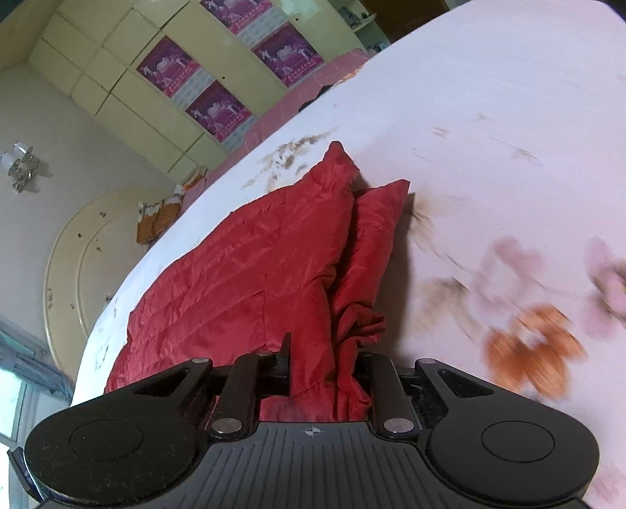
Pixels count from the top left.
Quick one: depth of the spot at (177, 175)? 237 cm
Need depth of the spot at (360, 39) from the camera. 190 cm
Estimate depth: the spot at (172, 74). 177 cm
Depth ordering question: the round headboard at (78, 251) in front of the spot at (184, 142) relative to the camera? Yes
